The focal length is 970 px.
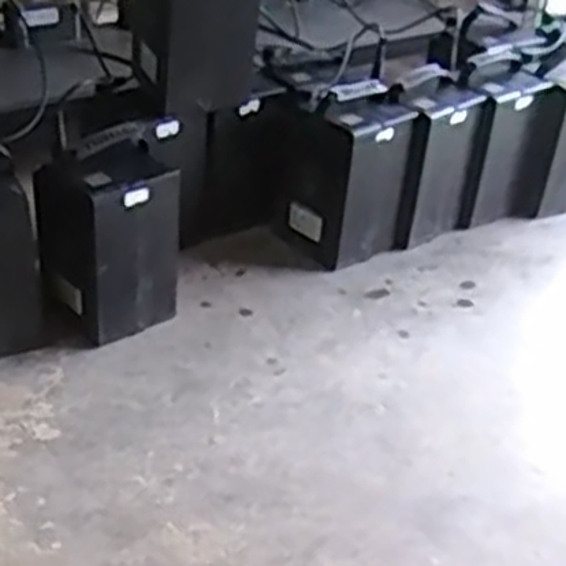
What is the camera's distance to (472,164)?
1.813m

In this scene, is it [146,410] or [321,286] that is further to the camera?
[321,286]

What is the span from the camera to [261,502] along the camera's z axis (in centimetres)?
123.6

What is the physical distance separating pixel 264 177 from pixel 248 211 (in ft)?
0.221

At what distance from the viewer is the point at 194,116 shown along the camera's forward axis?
1.625 metres

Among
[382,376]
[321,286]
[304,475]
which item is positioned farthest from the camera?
[321,286]

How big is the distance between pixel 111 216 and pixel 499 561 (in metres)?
0.695

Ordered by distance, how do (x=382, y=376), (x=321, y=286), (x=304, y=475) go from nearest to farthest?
(x=304, y=475) → (x=382, y=376) → (x=321, y=286)

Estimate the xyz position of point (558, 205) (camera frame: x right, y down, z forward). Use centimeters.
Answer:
(51.8, -14.3, 191.6)

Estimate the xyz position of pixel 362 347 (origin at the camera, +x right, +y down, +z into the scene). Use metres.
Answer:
(0.124, 0.102, 1.535)

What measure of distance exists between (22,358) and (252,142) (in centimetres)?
55.5

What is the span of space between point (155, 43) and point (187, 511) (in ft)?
2.493

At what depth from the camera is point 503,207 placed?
6.189 feet

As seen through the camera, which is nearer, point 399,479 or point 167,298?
point 399,479

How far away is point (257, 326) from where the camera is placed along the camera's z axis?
61.06 inches

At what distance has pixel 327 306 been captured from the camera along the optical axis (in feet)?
5.304

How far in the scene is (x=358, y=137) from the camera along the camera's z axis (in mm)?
1615

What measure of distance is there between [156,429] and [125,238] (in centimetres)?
28.9

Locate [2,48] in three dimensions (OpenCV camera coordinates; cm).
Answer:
(-58.0, -48.4, 200.1)

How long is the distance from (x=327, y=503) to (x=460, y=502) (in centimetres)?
17.4

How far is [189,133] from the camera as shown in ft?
5.353

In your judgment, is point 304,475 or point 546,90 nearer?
point 304,475

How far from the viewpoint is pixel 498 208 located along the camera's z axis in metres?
1.884
